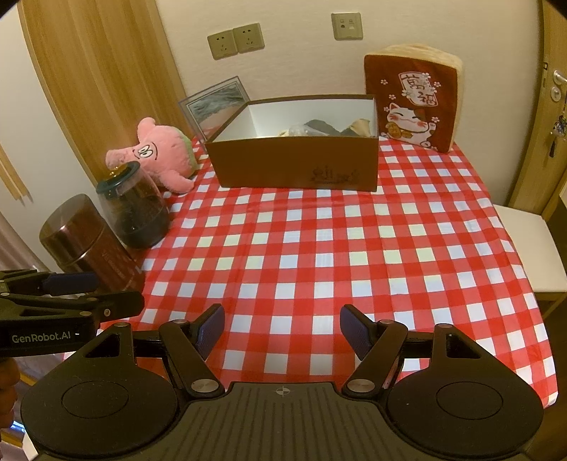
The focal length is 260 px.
depth at pixel (211, 142) (centimetres) ... 52.7
depth at the wooden panel @ (98, 88) (centimetres) ... 42.4
depth at pixel (443, 176) (centimetres) ... 48.3
depth at pixel (335, 343) (centimetres) ... 30.0
depth at pixel (480, 152) (centimetres) ... 77.7
depth at pixel (165, 216) (centimetres) ... 49.9
real distance pixel (420, 348) to pixel (335, 343) (centimetres) ... 24.6
